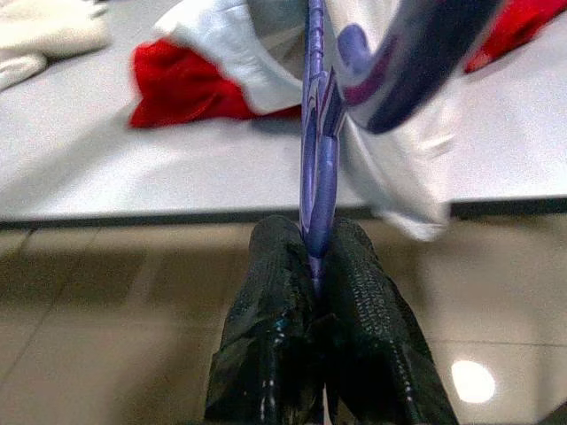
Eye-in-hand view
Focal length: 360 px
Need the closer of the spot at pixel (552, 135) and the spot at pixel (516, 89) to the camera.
the spot at pixel (552, 135)

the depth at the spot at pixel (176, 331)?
95.4 cm

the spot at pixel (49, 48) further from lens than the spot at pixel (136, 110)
yes

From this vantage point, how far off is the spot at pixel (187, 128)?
34.1 cm

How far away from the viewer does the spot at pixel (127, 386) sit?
88.1 cm

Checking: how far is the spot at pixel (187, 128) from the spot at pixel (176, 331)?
75.8 cm

